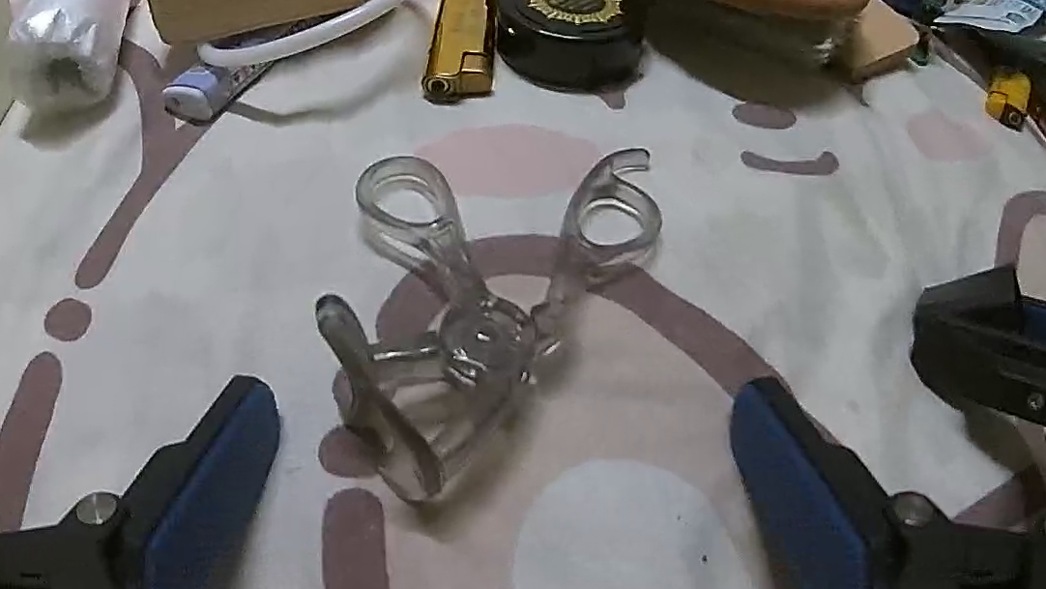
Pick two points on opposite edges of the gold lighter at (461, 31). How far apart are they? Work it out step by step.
Real size: about 1.9 cm
Edge pixels: (434, 30), (495, 33)
Size in the image = sqrt((495 - 434)^2 + (33 - 30)^2) = 61 px
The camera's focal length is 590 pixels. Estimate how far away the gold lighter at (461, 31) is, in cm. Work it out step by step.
Depth = focal length * real size / size in the image = 590 * 1.9 / 61 = 18.4 cm
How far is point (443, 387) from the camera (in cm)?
10.4
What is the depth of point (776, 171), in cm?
15.4
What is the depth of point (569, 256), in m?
0.134
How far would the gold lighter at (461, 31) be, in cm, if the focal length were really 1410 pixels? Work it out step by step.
Depth = focal length * real size / size in the image = 1410 * 1.9 / 61 = 43.9 cm
